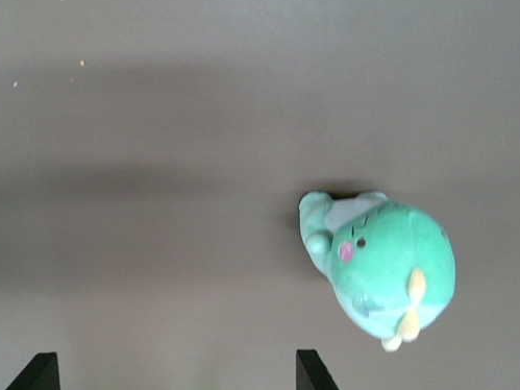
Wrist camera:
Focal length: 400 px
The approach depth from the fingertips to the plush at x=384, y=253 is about one hundred sixty-four millimetres.
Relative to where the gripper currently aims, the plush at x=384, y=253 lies one hundred fifty-eight millimetres to the right and six millimetres up.
